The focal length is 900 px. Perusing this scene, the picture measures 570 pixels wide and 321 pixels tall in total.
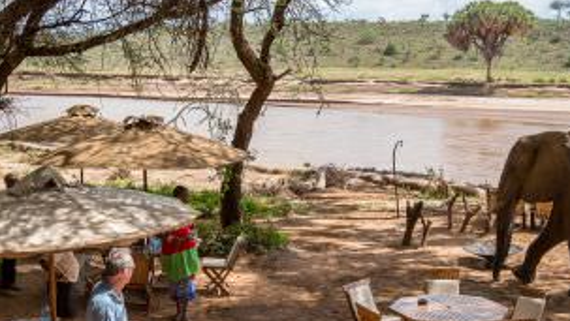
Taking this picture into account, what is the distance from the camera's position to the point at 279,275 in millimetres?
12614

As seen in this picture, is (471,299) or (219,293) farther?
(219,293)

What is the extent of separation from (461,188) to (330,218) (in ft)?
15.6

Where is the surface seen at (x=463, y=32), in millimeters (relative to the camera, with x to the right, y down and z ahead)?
(14109, -10067, 71175)

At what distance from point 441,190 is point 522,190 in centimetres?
901

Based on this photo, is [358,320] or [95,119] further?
[95,119]

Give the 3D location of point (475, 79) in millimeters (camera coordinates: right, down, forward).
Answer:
(14585, -6191, 68999)

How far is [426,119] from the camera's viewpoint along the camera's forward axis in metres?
48.6

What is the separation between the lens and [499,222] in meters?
12.1

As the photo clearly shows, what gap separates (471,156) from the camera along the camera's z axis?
31559 mm

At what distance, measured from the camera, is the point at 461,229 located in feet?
52.4

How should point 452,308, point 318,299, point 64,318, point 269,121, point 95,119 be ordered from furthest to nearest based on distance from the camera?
1. point 269,121
2. point 95,119
3. point 318,299
4. point 452,308
5. point 64,318

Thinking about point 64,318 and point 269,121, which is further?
point 269,121

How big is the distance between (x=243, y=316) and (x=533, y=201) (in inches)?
169

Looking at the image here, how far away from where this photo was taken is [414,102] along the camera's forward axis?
5855cm

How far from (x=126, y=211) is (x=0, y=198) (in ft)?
3.19

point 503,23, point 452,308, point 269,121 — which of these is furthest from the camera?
point 503,23

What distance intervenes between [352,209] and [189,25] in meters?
9.23

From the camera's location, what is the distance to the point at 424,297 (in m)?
8.97

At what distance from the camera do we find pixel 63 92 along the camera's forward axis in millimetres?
64835

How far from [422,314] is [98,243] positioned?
3484mm

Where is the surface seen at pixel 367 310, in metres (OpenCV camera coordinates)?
(0.76, 1.38, 8.16)

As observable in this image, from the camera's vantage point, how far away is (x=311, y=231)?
16010 mm
